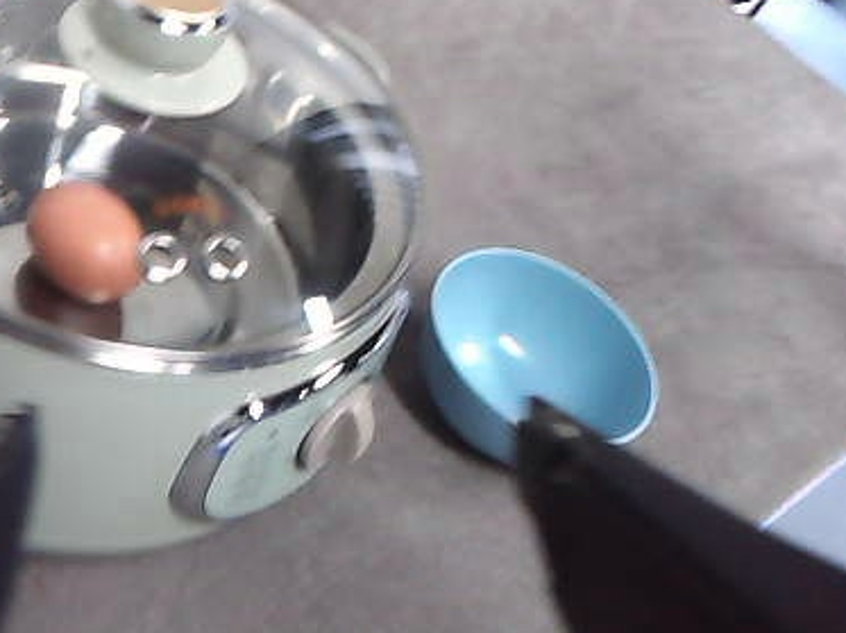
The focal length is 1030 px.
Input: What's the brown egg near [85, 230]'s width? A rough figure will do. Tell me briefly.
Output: The estimated width of the brown egg near [85, 230] is 42 millimetres.
